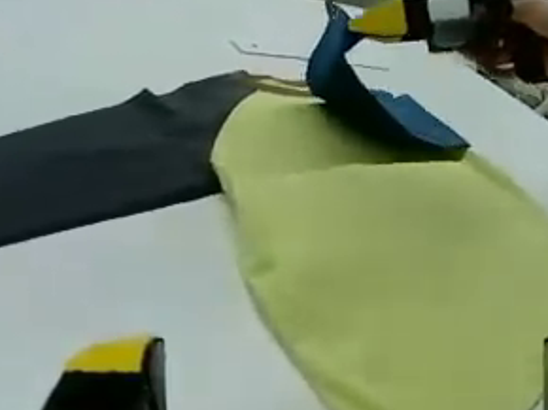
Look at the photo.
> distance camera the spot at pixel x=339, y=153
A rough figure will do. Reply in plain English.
Around 14 in.
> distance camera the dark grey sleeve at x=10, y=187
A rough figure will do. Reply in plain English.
Around 9 in.
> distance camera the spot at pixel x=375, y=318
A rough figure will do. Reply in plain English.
Around 9 in.
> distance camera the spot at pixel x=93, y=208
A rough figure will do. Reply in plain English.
Around 10 in.
